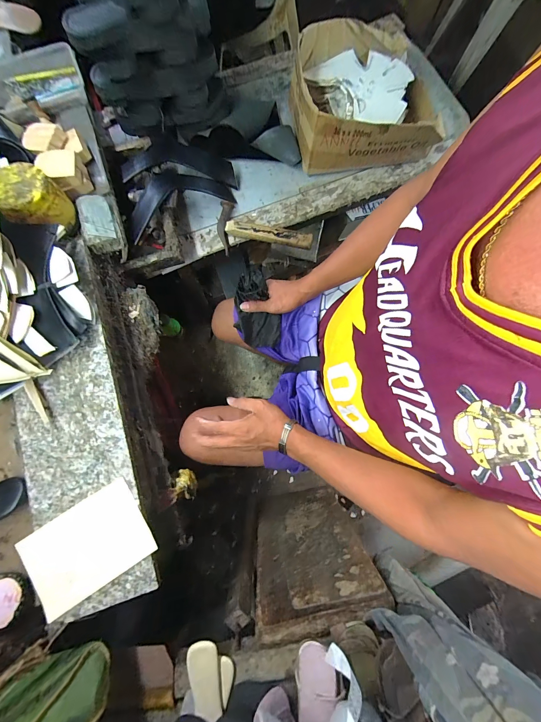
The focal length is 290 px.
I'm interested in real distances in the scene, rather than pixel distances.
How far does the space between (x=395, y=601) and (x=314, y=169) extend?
91.9cm

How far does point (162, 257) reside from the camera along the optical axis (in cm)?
61.1

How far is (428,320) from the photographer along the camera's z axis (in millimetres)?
260

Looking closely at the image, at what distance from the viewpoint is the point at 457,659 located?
0.361 meters

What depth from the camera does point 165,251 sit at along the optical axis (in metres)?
0.609

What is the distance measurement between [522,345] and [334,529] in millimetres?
732

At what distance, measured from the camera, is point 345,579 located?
58.8 cm

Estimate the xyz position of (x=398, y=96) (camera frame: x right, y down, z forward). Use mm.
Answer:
(302, -626, 678)

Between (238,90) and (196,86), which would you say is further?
(238,90)

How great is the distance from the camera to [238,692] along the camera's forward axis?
491 millimetres

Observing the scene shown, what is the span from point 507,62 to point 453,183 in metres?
1.426

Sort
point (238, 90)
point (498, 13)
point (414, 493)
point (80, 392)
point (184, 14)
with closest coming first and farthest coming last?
point (414, 493) → point (80, 392) → point (184, 14) → point (238, 90) → point (498, 13)

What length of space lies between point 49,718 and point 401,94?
123.4cm

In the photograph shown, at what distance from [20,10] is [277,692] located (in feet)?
4.473

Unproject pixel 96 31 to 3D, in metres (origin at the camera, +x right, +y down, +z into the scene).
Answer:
(-0.305, -0.582, 0.502)

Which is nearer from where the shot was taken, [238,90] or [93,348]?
[93,348]

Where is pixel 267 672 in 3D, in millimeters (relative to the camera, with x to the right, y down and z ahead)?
(-5, 527, 509)

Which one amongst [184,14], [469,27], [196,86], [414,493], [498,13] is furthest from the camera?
[469,27]

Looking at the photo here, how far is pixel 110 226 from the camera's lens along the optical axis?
0.535m

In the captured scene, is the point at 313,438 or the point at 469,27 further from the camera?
the point at 469,27

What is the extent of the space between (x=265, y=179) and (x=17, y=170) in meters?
0.505

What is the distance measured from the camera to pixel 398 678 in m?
0.449

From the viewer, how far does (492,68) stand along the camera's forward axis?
3.692ft
